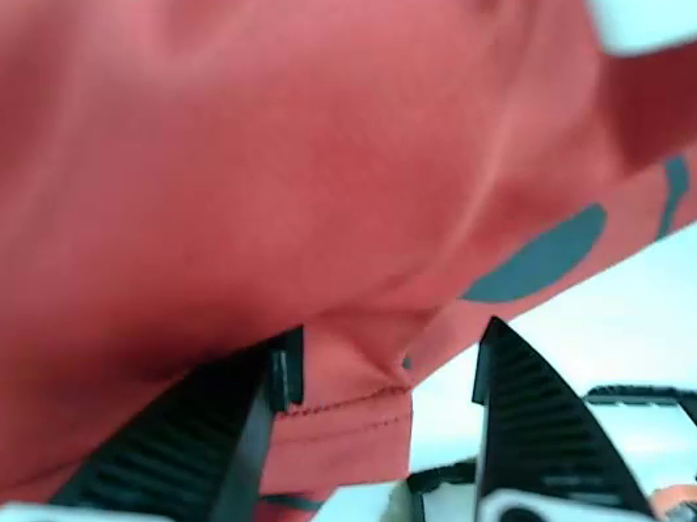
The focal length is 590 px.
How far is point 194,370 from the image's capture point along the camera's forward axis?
113 mm

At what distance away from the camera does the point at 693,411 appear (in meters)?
0.218

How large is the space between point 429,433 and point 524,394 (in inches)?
3.32

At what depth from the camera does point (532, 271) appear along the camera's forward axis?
0.144 metres

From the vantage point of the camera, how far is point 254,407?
106 millimetres

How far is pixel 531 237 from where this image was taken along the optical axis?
0.135 m

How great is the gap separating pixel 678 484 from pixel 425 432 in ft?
0.361

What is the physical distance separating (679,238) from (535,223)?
0.047 m

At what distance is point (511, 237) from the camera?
0.132m

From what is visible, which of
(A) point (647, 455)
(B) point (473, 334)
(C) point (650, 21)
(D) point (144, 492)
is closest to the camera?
(D) point (144, 492)

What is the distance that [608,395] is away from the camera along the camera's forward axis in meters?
0.196

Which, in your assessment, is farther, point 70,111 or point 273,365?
point 273,365

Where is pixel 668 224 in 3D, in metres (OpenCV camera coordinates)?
(0.076, -0.009, 0.145)

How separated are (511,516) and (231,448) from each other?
1.66 inches

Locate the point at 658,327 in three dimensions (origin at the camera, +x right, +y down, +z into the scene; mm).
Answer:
(89, 19, 175)

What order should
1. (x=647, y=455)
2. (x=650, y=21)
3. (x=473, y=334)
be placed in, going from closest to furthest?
(x=650, y=21), (x=473, y=334), (x=647, y=455)

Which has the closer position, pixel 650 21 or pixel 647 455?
pixel 650 21

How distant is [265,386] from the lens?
0.115 m

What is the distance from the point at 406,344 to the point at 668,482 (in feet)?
0.454

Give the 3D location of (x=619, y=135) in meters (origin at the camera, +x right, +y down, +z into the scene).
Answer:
(0.053, -0.025, 0.119)

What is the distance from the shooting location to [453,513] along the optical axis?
0.207m

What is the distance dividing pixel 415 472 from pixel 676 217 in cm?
11.5

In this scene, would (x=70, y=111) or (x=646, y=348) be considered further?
(x=646, y=348)
